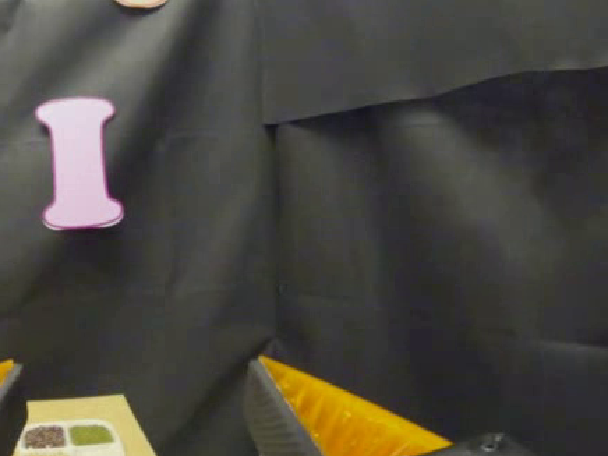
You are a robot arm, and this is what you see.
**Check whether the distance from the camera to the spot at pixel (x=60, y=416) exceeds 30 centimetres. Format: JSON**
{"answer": true}

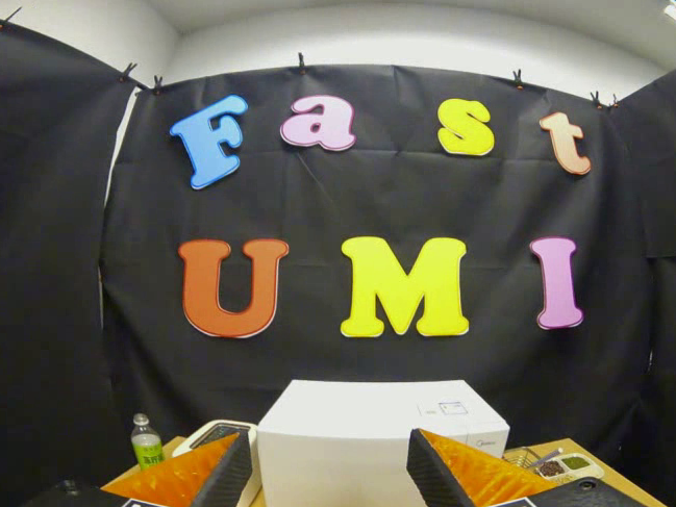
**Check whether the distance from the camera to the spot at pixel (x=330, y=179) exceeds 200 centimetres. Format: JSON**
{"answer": false}

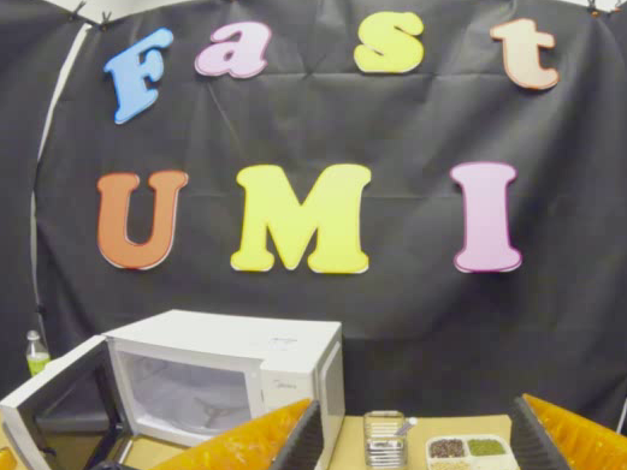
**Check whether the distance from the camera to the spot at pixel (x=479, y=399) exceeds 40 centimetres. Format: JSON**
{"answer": true}

